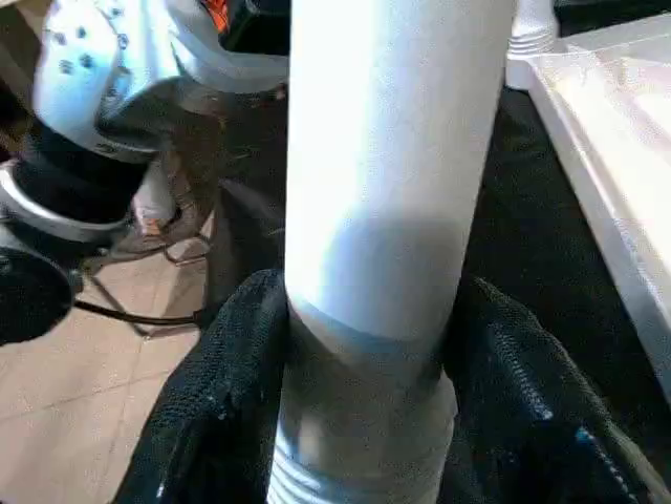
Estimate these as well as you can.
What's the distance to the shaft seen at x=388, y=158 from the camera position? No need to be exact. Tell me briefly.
3 in or so.
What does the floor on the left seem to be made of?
Light-coloured tiles.
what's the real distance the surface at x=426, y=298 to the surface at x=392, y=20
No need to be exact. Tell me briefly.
Close to 2 in.
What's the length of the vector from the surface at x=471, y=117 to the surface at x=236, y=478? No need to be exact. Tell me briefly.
Around 3 in.
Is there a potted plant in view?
No, none is visible.
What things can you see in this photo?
A white cylinder between two black gripper fingers, part of a white and black robot arm, a black cable, a white-edged surface and a tiled floor.
